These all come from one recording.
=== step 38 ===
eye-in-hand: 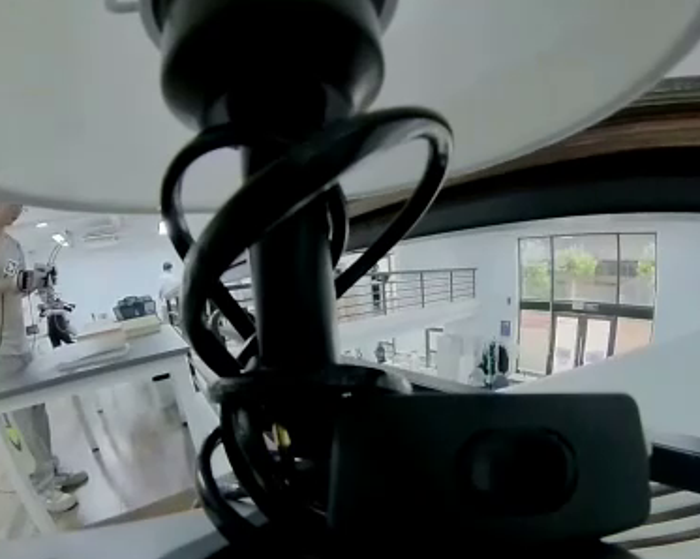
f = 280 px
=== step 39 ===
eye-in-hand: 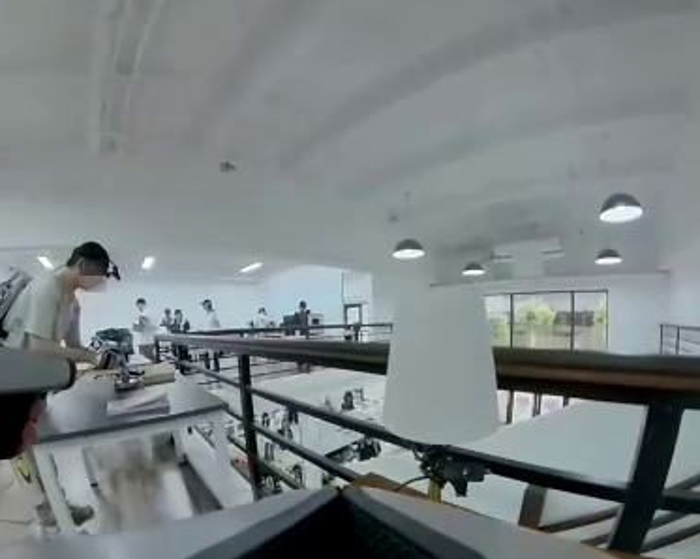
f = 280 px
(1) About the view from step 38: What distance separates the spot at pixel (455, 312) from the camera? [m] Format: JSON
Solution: {"result_m": 6.72}
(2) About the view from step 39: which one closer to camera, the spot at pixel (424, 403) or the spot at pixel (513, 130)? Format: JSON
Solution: {"result": "spot at pixel (424, 403)"}
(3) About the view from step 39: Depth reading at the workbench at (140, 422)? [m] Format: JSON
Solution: {"result_m": 0.81}
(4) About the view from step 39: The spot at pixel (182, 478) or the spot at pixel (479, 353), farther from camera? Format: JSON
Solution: {"result": "spot at pixel (182, 478)"}
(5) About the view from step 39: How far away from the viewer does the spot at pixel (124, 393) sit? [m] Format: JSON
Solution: {"result_m": 1.15}
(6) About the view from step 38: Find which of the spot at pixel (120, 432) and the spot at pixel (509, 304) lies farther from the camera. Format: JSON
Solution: {"result": "spot at pixel (509, 304)"}
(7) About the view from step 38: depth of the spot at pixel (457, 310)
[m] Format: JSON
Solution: {"result_m": 6.76}
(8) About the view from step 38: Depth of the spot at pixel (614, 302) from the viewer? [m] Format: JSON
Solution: {"result_m": 5.04}
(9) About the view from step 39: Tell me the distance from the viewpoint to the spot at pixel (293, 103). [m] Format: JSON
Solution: {"result_m": 3.18}
